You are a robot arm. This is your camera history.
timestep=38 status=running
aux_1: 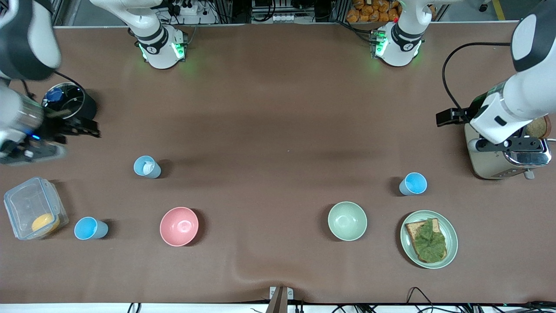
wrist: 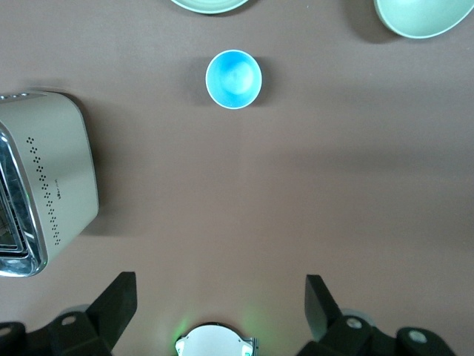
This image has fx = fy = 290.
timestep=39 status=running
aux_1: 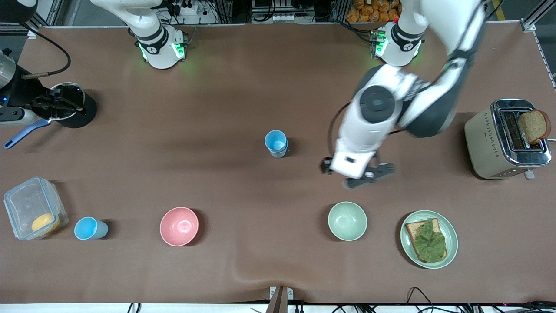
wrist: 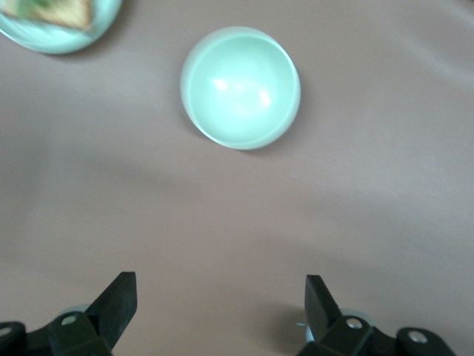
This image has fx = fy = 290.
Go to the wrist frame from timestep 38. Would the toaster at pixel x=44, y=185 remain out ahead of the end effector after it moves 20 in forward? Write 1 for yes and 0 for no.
0
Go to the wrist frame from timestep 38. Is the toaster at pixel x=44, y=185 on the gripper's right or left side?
To grasp the toaster at pixel x=44, y=185, the jaws have to slide left.
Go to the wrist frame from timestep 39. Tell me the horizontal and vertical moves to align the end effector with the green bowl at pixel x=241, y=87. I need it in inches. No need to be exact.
In the wrist camera view, aligning the jaws with the green bowl at pixel x=241, y=87 takes a move of 0 in to the right and 7 in up.
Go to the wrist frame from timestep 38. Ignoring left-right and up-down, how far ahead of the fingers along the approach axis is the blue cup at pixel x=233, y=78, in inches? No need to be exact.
The axial distance from the jaws to the blue cup at pixel x=233, y=78 is 13 in.
